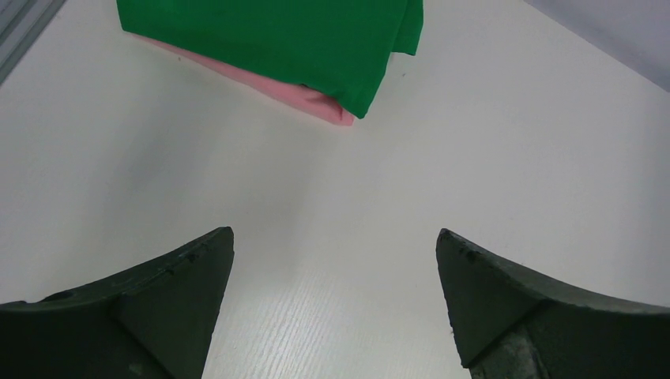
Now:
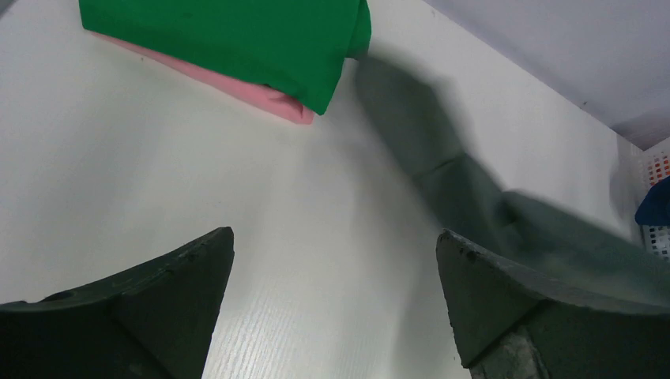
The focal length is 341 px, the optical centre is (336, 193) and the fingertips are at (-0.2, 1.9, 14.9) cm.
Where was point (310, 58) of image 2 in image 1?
[351, 54]
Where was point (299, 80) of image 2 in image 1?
[338, 80]
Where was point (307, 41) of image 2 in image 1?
[348, 36]
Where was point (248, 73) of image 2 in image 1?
[283, 73]
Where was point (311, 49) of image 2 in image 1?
[353, 45]
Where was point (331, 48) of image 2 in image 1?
[375, 44]
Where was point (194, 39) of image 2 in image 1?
[228, 39]
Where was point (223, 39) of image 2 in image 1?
[258, 38]
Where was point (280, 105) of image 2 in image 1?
[318, 106]
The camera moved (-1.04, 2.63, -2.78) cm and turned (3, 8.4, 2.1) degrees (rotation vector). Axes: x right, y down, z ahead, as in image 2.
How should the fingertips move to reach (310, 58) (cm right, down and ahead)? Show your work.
Match in image 1: (351, 54)
Lens distortion: small
With the camera's turn undone = (351, 54) rotated by (-3, -8.4, -2.1) degrees = (296, 74)
Parallax in y = 74 - 58 = 16 px
Pixels from centre = 74 - 193 = -119 px
Depth = (focal length · move down - pixels from centre · move ahead) / parallax = (341 · 2.63 - (-119) · (-2.78)) / 16 = (896.83 - 330.82) / 16 = 566.01 / 16 = 35.4 cm
Right of the camera = (x - centre x) · depth / focal length = (310 - 336) · 35.4 / 341 = -2.7 cm
Down from the camera = (y - centre y) · depth / focal length = (58 - 193) · 35.4 / 341 = -14.0 cm
From the fingertips = (right, down, depth) - fingertips = (-2.7, -14.0, 35.4) - (-0.2, 1.9, 14.9) = (-2.5, -15.9, 20.5) cm
Would the fingertips close on that exact spot? no
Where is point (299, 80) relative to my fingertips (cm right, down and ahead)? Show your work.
Match in image 1: (338, 80)
Lens distortion: small
With the camera's turn undone = (338, 80) rotated by (-3, -8.4, -2.1) degrees = (284, 99)
Parallax in y = 99 - 80 = 19 px
Pixels from centre = 99 - 193 = -94 px
Depth = (focal length · move down - pixels from centre · move ahead) / parallax = (341 · 2.63 - (-94) · (-2.78)) / 19 = (896.83 - 261.32) / 19 = 635.51 / 19 = 33.4 cm
Right of the camera = (x - centre x) · depth / focal length = (299 - 336) · 33.4 / 341 = -3.6 cm
Down from the camera = (y - centre y) · depth / focal length = (80 - 193) · 33.4 / 341 = -11.1 cm
From the fingertips = (right, down, depth) - fingertips = (-3.6, -11.1, 33.4) - (-0.2, 1.9, 14.9) = (-3.4, -13.0, 18.5) cm
Would the fingertips close on that exact spot? no
